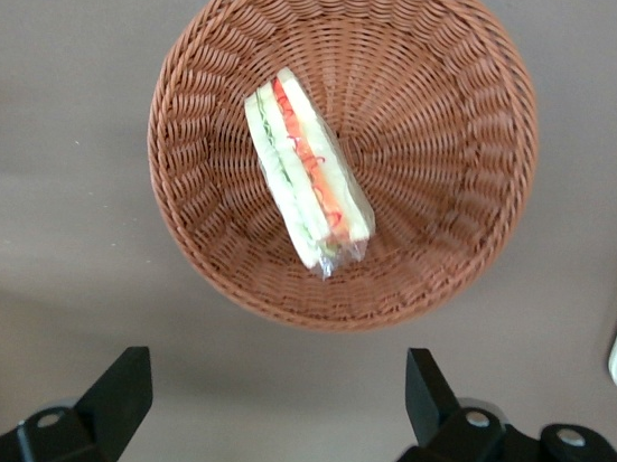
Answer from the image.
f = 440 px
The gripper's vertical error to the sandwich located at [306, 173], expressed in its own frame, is 0.058 metres up.
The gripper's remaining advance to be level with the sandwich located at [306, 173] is 0.137 metres.
